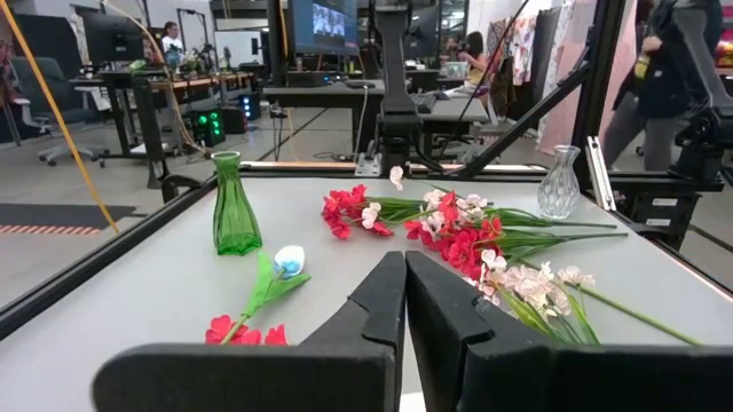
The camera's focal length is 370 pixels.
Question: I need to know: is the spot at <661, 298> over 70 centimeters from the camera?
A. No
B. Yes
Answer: A

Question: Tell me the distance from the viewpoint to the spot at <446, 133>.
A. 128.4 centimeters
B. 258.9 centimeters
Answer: A

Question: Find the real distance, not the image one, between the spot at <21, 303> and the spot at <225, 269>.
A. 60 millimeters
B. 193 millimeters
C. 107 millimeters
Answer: B

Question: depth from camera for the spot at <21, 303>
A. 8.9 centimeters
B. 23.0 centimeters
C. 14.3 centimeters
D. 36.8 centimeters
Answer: D

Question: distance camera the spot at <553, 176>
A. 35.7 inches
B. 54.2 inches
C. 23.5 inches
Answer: C

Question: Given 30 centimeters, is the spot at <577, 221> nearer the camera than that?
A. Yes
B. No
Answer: B

